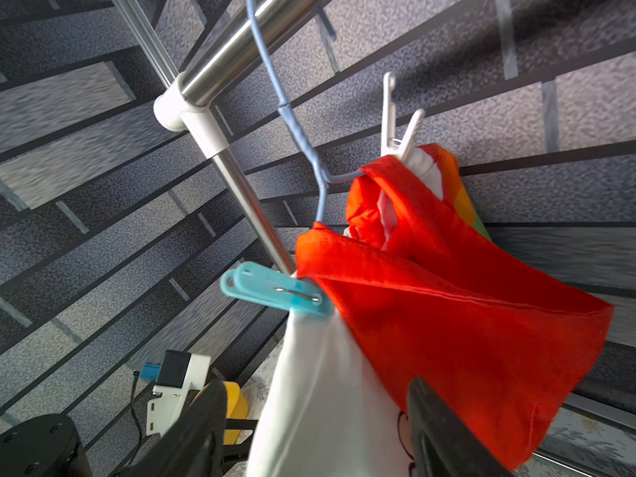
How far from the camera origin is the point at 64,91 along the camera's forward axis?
0.526 meters

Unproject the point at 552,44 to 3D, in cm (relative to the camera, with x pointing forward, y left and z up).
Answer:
(25.3, -21.8, 16.8)

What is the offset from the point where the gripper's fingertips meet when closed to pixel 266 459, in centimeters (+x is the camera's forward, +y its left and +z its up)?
(0.7, 1.9, -2.8)

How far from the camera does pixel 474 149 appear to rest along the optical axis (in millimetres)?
346

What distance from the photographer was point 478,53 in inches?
11.38

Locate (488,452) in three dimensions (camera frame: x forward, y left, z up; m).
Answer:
(0.064, -0.041, -0.048)

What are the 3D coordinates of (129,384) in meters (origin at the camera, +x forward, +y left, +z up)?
(0.621, 0.447, -0.324)

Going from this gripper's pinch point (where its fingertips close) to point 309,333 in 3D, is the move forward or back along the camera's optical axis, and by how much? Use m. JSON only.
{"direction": "forward", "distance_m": 0.028}

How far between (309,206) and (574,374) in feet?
1.688

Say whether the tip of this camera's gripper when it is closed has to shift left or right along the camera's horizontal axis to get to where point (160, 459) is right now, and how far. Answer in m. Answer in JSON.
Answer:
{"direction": "left", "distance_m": 0.037}

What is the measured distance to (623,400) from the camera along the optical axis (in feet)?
1.333

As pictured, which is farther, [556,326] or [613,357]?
[613,357]

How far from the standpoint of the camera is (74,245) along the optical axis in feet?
1.789

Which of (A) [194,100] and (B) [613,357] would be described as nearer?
(A) [194,100]

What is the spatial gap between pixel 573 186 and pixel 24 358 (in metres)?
0.919

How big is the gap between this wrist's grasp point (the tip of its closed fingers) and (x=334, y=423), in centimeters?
3.3

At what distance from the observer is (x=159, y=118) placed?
234mm

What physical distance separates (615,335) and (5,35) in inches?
42.23

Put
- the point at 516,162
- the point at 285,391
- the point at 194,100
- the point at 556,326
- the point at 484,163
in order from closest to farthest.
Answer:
the point at 285,391 → the point at 556,326 → the point at 194,100 → the point at 516,162 → the point at 484,163

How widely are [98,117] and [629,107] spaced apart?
32.48 inches

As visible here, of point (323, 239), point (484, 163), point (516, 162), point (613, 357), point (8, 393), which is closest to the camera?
point (323, 239)

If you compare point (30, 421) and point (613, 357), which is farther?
point (613, 357)

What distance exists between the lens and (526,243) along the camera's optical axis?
37.4 centimetres

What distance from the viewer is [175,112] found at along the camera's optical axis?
0.222m

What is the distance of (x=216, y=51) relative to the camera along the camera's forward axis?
0.555ft

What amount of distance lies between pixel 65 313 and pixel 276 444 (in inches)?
26.47

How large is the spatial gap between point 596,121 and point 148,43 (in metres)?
0.796
